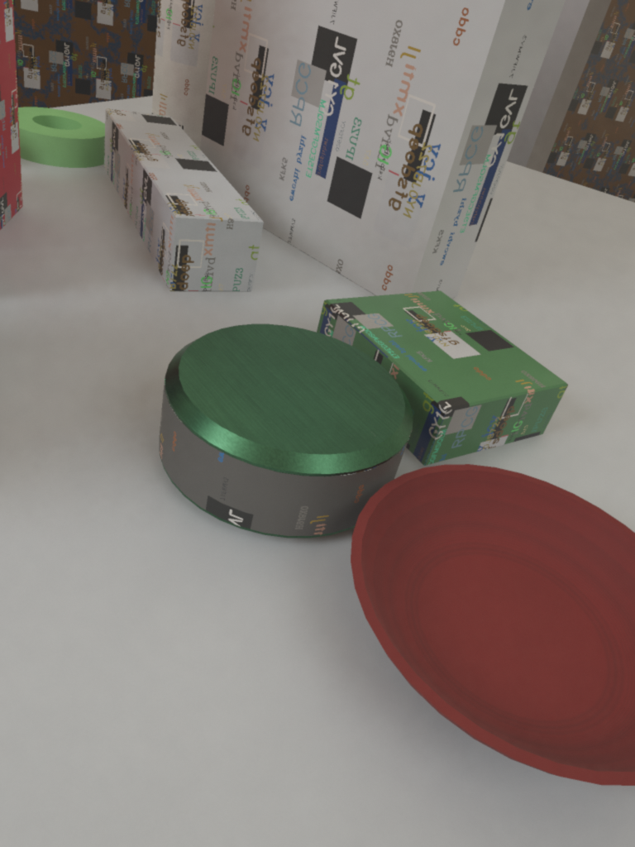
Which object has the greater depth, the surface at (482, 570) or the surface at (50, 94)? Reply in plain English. the surface at (50, 94)
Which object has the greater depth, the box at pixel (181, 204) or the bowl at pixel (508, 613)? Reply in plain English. the box
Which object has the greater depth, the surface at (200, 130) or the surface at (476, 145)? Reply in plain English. the surface at (200, 130)
